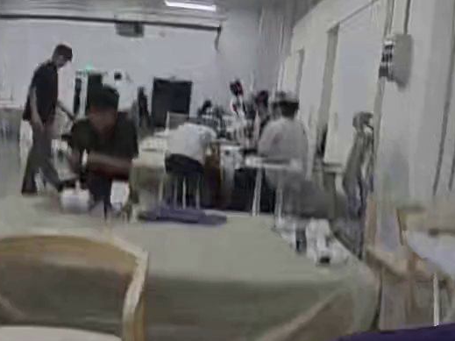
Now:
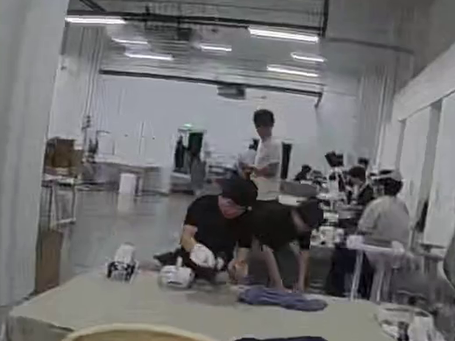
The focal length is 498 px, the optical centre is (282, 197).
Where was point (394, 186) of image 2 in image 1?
[291, 107]
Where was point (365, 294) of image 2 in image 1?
[266, 211]
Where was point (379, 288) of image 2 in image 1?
[280, 208]
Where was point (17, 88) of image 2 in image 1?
out of view
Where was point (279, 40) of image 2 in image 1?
out of view
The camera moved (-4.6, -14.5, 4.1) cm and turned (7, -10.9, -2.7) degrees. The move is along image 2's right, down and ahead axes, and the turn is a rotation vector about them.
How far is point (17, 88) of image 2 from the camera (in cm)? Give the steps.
Same point in image 1: out of view, so can't triangulate
Depth ≈ 307.1 cm
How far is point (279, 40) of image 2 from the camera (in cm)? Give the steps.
Same point in image 1: out of view, so can't triangulate
Depth ≈ 725.0 cm
